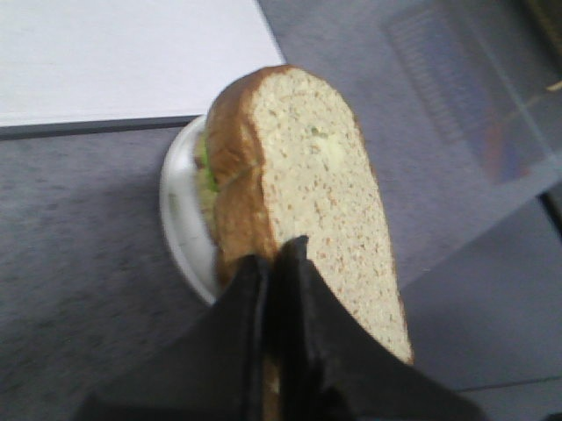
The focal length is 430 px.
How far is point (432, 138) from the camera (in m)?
0.599
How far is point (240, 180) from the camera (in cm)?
12.8
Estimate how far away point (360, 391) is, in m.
0.061
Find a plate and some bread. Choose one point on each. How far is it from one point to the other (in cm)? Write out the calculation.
Plate: pixel (190, 243), depth ≈ 29.5 cm
Bread: pixel (290, 164), depth ≈ 13.8 cm
Offset in the image plane ≈ 7.9 cm
Depth offset = 29.5 - 13.8 = 15.7 cm
Distance = √(offset in the image plane² + depth offset²) = √(7.9² + 15.7²) = 17.6 cm
